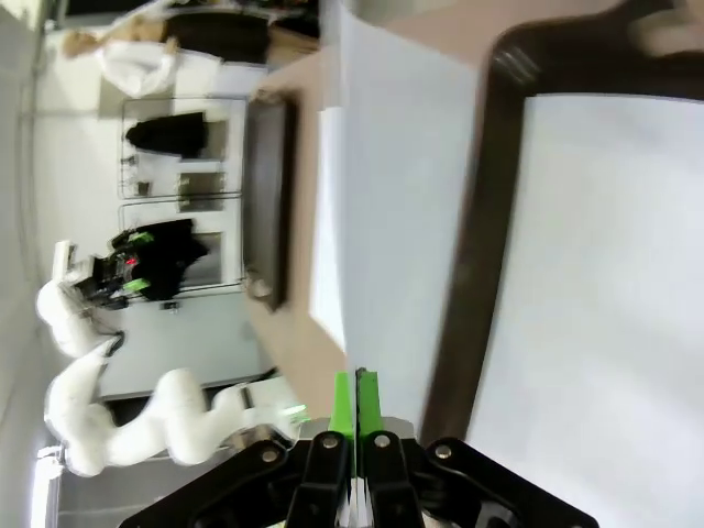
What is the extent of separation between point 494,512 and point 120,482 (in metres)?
4.295

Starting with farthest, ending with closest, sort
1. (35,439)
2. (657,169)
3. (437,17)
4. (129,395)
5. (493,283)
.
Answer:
(129,395), (35,439), (437,17), (493,283), (657,169)

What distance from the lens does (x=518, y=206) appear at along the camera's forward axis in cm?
24.1

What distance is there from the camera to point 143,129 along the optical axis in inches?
133.92

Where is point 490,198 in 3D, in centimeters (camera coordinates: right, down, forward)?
(8.9, -5.0, 24.7)

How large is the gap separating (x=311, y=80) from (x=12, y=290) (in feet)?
13.441

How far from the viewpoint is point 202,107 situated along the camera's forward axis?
12.454 ft

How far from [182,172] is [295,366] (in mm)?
3961

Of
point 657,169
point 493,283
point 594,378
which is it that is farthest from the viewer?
point 493,283

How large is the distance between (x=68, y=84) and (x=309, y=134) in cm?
436.0

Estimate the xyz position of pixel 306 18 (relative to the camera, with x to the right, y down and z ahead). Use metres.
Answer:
(-0.344, -1.851, 2.432)

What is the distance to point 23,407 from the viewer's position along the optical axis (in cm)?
280.0

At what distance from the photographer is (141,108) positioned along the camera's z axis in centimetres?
353.2

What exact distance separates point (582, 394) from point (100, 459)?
1.116 metres

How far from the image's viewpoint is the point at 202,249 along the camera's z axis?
4.339 meters

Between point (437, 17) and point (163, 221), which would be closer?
point (437, 17)

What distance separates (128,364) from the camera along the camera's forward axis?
4376 millimetres

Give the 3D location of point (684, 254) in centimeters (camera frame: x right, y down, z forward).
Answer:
(16.1, -1.0, 14.5)

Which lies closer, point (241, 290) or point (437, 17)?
point (437, 17)

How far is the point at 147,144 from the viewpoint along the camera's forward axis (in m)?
3.444

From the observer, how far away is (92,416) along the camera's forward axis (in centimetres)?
85.7

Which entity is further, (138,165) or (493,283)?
(138,165)

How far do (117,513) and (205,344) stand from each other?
95.66 inches
